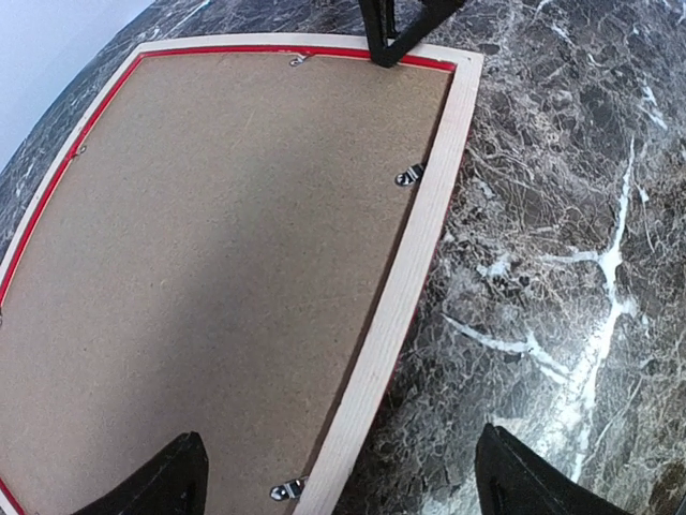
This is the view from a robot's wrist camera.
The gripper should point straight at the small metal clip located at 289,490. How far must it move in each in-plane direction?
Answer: Left: 24 mm; down: 77 mm
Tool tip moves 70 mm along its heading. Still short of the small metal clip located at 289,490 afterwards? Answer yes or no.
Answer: No
